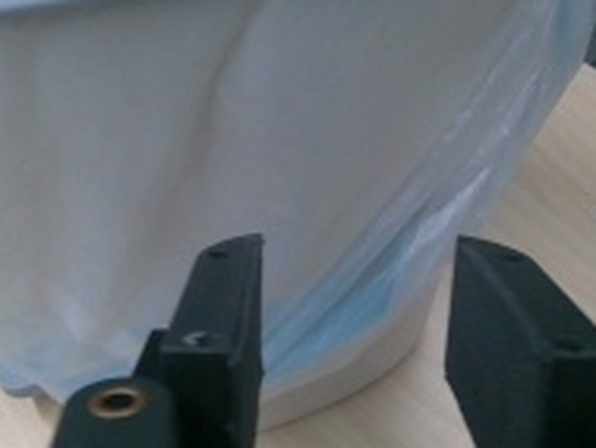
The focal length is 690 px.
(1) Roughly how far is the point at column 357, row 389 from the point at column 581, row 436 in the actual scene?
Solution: about 255 millimeters
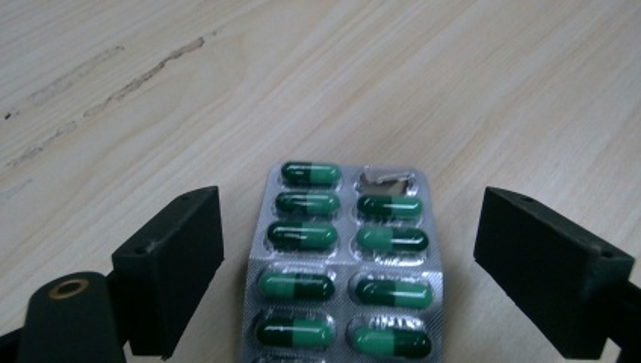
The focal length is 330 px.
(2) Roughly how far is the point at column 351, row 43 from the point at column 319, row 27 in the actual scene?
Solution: about 18 millimeters
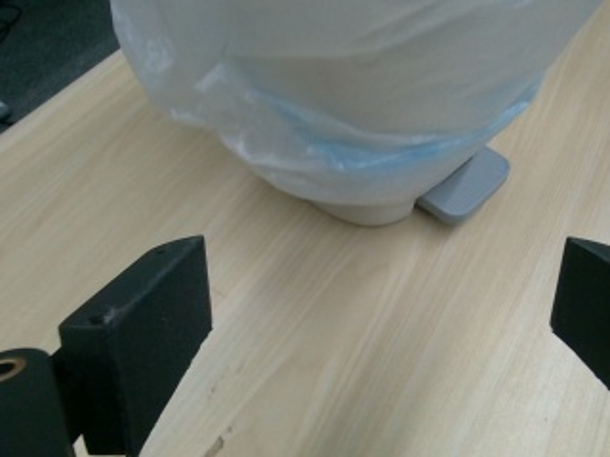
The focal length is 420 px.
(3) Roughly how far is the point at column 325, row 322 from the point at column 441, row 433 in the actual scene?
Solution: about 94 millimeters
